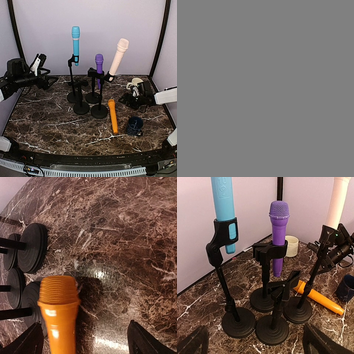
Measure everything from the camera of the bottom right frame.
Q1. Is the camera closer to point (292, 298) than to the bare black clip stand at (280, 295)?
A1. no

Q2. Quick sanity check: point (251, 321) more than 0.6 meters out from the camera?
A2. no

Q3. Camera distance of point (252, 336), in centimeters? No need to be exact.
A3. Estimated at 35 centimeters.

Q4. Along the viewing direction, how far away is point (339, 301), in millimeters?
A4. That's 460 millimeters.

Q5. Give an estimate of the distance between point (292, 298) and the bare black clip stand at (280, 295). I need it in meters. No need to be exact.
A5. Looks like 0.26 meters.

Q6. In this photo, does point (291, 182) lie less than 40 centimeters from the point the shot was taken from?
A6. no

